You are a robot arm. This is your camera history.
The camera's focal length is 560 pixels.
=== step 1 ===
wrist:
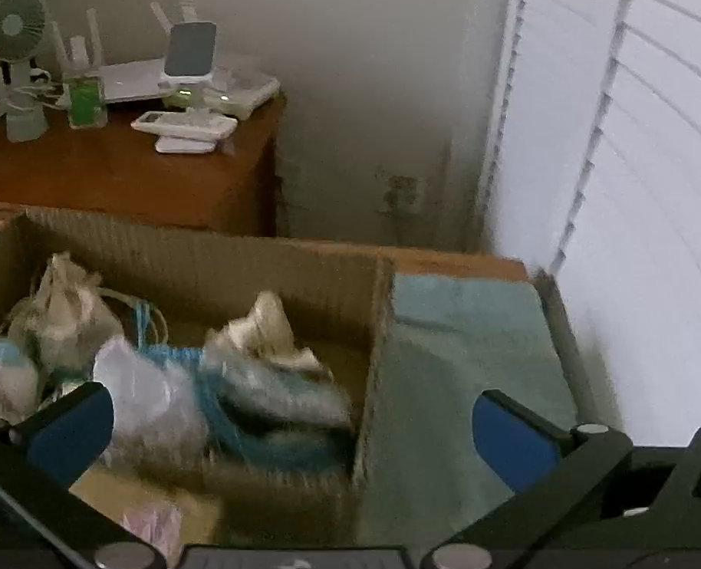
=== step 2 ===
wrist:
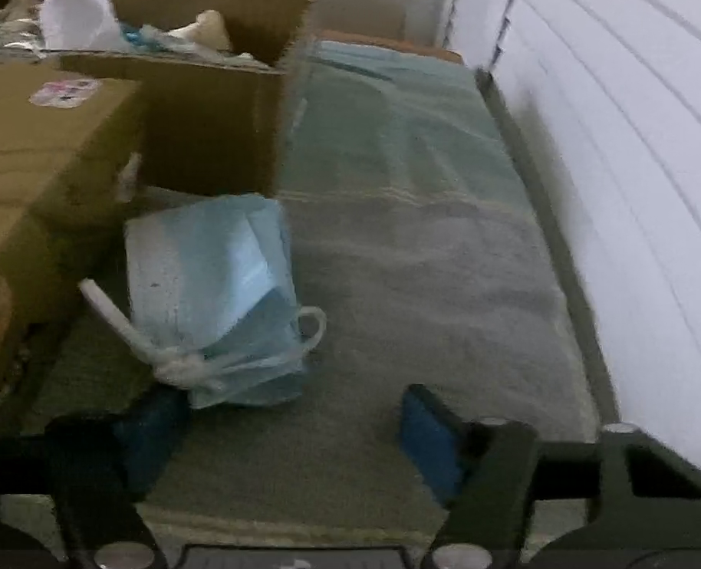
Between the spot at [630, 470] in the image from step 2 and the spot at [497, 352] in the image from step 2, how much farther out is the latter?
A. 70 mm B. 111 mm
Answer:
B
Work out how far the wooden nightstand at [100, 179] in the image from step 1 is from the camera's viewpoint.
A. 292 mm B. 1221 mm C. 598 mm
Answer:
C
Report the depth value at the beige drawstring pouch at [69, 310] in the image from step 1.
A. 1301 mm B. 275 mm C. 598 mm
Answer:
B
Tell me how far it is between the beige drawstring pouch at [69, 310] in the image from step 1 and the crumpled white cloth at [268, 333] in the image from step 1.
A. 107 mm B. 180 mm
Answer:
A
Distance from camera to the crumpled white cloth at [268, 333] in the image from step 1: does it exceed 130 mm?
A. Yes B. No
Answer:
A
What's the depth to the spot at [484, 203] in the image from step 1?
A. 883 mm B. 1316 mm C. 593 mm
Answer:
A
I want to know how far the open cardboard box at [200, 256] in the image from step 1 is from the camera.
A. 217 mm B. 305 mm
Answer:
B
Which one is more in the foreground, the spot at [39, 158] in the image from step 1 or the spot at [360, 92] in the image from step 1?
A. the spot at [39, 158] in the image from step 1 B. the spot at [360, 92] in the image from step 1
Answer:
A
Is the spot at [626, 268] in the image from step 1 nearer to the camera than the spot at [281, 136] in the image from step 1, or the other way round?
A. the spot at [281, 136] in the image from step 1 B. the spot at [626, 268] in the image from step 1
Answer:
B
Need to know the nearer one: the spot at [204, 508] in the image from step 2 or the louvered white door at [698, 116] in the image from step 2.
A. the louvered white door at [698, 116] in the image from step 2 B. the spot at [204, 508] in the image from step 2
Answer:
B
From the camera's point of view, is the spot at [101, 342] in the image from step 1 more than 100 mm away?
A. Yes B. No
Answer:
A
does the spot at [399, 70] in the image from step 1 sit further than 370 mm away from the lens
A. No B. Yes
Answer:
B
